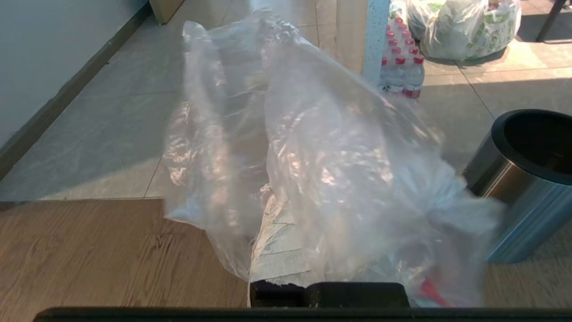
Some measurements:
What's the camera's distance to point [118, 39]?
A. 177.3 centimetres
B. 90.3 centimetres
A. 177.3 centimetres
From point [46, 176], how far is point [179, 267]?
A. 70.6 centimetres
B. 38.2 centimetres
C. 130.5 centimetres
A. 70.6 centimetres
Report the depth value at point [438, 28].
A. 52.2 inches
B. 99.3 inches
A. 52.2 inches
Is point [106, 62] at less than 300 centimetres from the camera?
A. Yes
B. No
A. Yes
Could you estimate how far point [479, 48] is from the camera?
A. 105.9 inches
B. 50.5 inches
B. 50.5 inches
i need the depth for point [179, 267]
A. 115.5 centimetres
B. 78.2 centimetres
B. 78.2 centimetres
